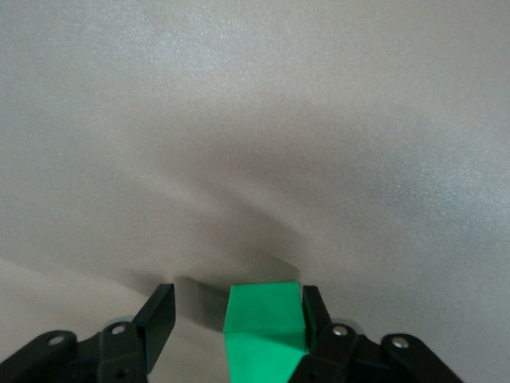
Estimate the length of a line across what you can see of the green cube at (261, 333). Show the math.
True size ~ 3.2 cm
Edge pixels: (224, 336), (304, 331)
Apparent size = sqrt((304 - 224)**2 + (336 - 331)**2) = 80 px
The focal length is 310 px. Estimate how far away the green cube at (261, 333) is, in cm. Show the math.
Depth = focal length * true size / apparent size = 310 * 3.2 / 80 = 12.4 cm
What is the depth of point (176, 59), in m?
0.13
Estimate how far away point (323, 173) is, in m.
0.14
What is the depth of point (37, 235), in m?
0.16
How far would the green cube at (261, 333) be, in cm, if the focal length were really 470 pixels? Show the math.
Depth = focal length * true size / apparent size = 470 * 3.2 / 80 = 18.8 cm
